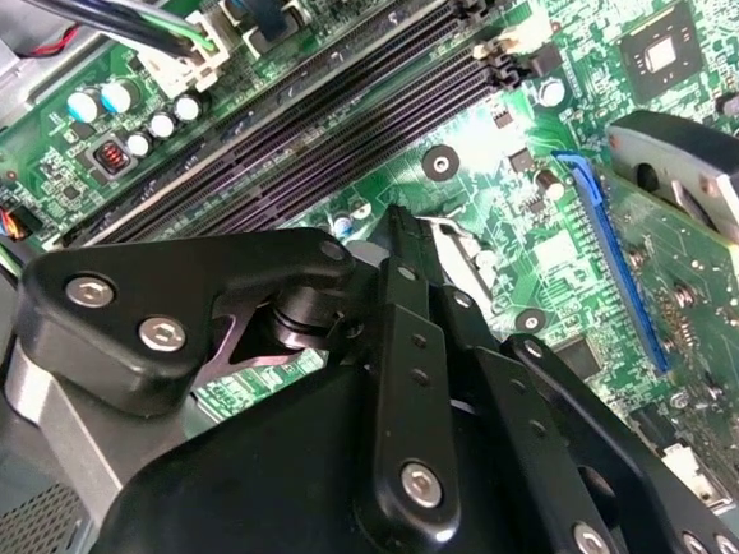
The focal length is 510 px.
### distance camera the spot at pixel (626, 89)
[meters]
0.154 meters

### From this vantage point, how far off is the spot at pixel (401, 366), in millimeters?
84 millimeters

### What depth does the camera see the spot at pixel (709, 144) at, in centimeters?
10.6 centimeters

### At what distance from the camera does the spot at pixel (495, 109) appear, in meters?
0.153 meters

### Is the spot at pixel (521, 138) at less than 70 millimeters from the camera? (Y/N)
N

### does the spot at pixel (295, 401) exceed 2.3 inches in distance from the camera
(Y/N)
Y

